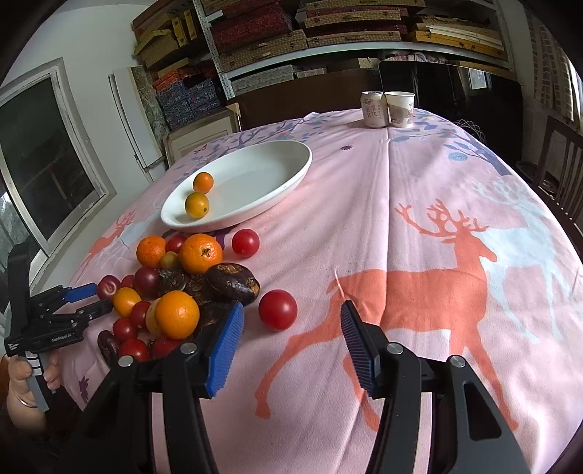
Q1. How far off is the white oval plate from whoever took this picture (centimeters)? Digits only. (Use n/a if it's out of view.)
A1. 35.0

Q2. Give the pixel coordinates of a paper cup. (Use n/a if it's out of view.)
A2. <399, 108>

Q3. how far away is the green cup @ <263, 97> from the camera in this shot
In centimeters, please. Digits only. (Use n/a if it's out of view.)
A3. n/a

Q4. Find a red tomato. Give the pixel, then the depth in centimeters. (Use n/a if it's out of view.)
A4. <277, 309>, 15.1 centimetres

